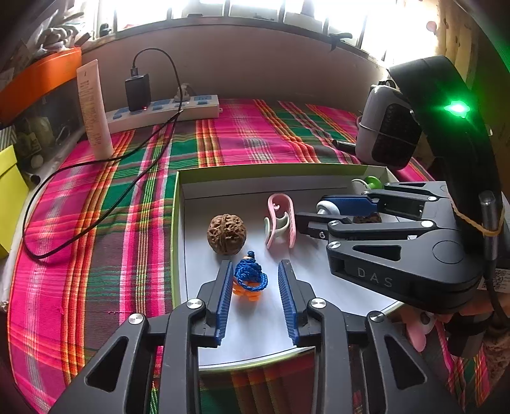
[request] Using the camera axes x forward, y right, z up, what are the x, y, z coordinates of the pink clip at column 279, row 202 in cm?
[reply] (16.6, 2.0, 1.2)
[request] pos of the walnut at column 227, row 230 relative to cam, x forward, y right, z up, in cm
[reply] (13.3, -1.9, -1.0)
